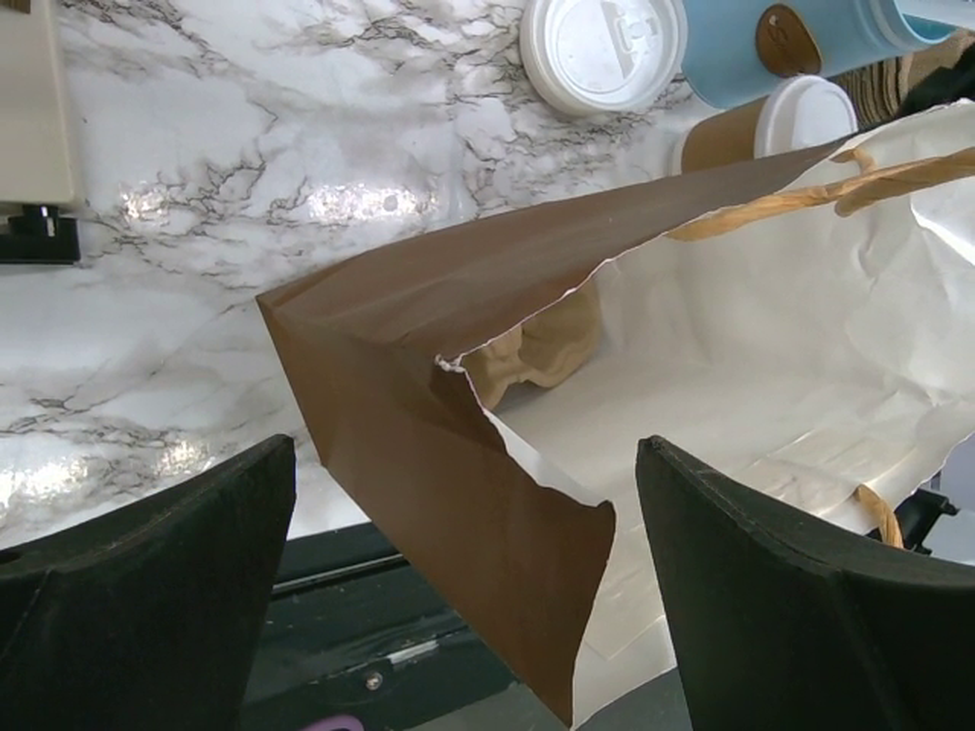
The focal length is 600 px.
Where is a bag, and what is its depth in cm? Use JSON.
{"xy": [786, 335], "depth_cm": 28.5}
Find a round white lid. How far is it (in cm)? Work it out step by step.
Pixel: (594, 54)
Edge pixels: (523, 57), (681, 57)
Size in the image = 681 − 523 = 158 px
Actual size ≈ 10.6 cm
Depth = focal length × actual size ÷ size in the image = 600 × 10.6 ÷ 158 = 40.3 cm
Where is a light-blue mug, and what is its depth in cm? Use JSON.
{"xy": [850, 34], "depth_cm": 36.9}
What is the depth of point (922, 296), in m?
0.232
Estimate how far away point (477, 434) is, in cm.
14.5
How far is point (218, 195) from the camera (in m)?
0.326
